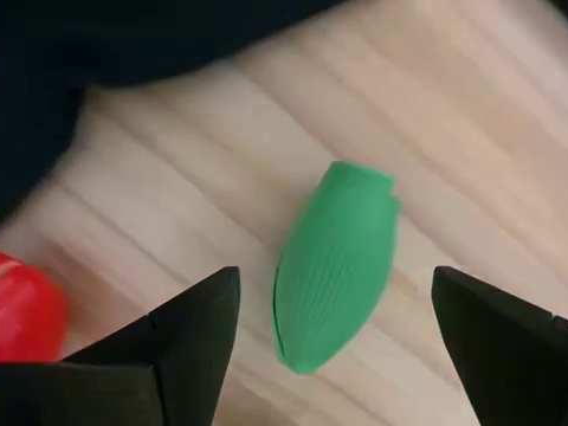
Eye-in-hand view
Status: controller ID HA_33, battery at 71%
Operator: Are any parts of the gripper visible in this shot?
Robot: Yes, two dark jaws.
Operator: what depth is the long green toy at (334, 282) at
(Unit: m) Use a full sentence.
Robot: In this image, the depth of the long green toy at (334, 282) is roughly 0.142 metres.
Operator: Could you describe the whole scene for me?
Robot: A green, tapered object rests on a light wooden surface with visible grain, between the dark jaws of a gripper. Part of a shiny red object shows at the left edge, and something black covers the top left corner.
Operator: Report the depth value at the spot at pixel (71, 163). (Unit: m) Use a full sentence.
Robot: Measured from the camera, the spot at pixel (71, 163) is 0.181 metres away.
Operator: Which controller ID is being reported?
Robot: The controller ID is HA_33.
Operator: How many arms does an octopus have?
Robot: An octopus has eight arms.
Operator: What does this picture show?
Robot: A smooth green object with tapered ends lies on a pale wooden surface between two dark gripper jaws.
